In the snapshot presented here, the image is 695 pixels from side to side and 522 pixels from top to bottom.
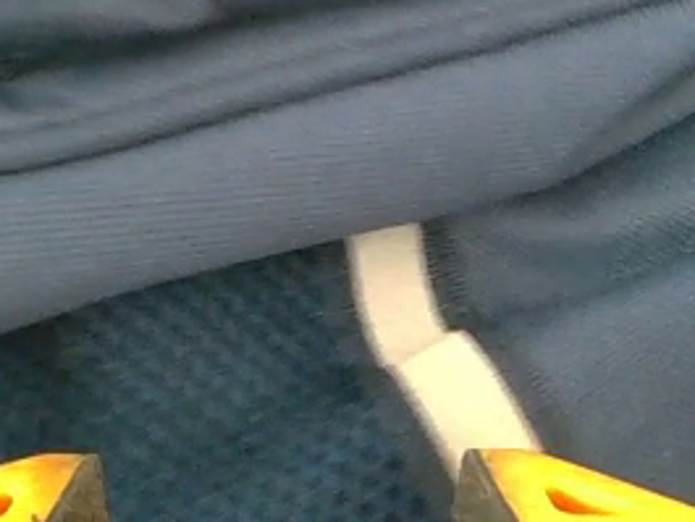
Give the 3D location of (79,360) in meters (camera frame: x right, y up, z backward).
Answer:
(-0.033, -0.012, -0.126)

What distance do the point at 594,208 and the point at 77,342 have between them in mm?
68

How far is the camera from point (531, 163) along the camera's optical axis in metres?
0.129

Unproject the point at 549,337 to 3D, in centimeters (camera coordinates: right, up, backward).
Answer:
(2.6, -0.9, -13.6)

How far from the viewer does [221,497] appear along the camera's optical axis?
0.131 m

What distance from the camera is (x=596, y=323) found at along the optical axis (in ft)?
0.451

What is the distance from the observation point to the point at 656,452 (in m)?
0.142

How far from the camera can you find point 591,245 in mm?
136

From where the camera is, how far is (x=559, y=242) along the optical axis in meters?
0.135

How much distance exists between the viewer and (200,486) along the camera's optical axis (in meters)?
0.130

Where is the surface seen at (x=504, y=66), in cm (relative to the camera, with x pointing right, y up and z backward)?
(1.9, 2.4, -12.8)

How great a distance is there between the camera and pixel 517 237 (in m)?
0.134

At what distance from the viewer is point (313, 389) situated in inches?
5.22
